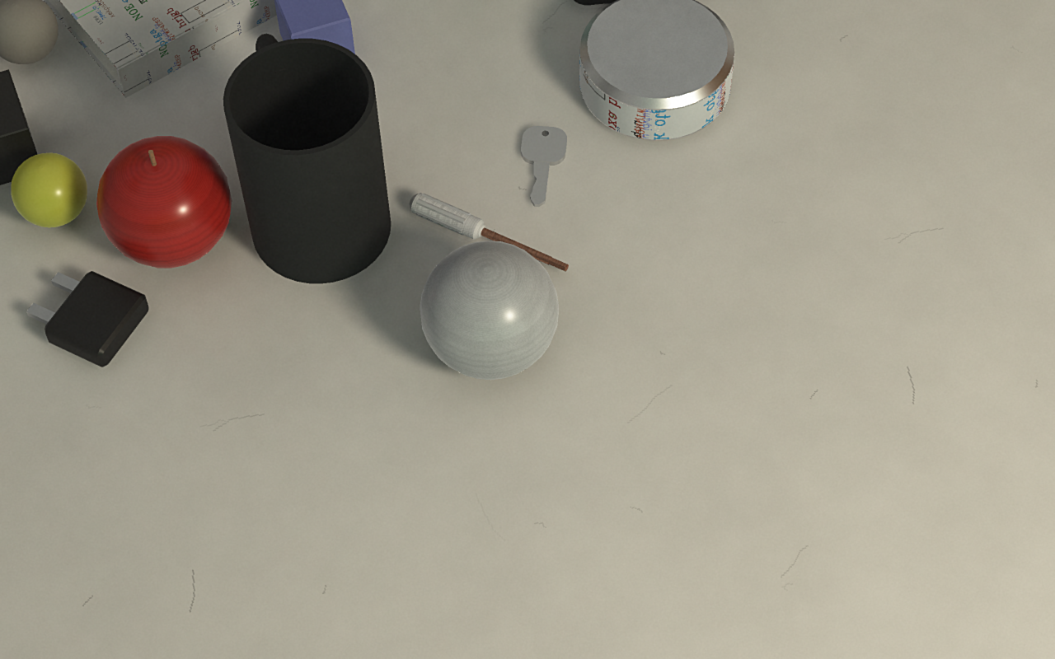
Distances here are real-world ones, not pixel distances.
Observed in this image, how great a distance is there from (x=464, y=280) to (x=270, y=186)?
0.357 ft

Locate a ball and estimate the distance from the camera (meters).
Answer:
(49, 189), 1.056 meters

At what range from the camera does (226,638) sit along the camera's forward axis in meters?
0.952

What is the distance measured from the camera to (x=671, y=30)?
111.1cm

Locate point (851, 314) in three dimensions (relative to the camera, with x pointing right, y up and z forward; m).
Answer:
(0.168, 0.008, 1.048)

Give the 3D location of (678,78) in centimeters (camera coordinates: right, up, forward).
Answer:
(8.2, 13.6, 109.2)

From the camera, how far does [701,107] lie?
3.593ft

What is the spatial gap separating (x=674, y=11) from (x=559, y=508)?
302 millimetres

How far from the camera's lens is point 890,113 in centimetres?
112.1

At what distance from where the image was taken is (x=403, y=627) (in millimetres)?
953

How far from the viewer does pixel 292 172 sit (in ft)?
3.230

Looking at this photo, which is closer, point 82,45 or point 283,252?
point 283,252

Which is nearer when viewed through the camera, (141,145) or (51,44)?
(141,145)

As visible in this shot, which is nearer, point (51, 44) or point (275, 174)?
point (275, 174)

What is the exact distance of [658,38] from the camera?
43.63 inches

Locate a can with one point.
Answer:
(656, 67)

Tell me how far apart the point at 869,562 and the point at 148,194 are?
1.320 ft

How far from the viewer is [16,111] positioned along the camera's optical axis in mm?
1082

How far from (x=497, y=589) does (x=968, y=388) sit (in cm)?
26.2
